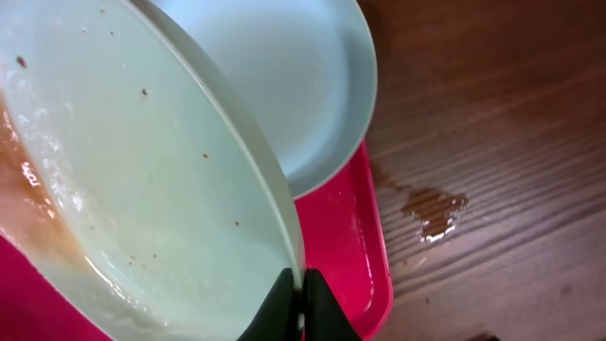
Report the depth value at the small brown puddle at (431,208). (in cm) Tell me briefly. Approximately 28.4 centimetres.
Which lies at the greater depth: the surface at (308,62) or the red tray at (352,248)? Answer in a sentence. The red tray at (352,248) is farther.
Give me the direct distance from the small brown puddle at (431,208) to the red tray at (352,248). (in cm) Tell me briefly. ~8.2 centimetres
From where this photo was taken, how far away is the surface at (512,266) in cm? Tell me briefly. 30.4 centimetres or so.
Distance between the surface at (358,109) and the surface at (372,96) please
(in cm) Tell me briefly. Straight line: 1.5 centimetres.
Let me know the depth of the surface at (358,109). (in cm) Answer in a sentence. The surface at (358,109) sits about 23.8 centimetres away.
